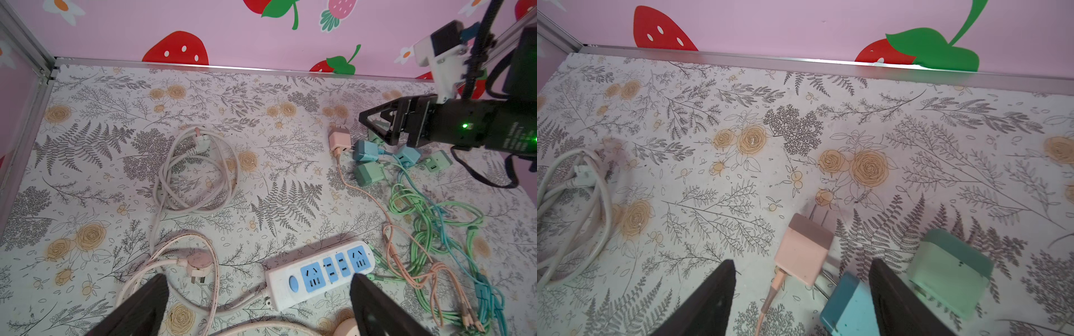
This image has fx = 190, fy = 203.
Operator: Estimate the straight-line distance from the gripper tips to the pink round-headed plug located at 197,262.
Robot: approx. 213 millimetres
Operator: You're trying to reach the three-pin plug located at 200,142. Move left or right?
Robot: left
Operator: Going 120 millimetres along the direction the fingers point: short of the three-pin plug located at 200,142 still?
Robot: yes
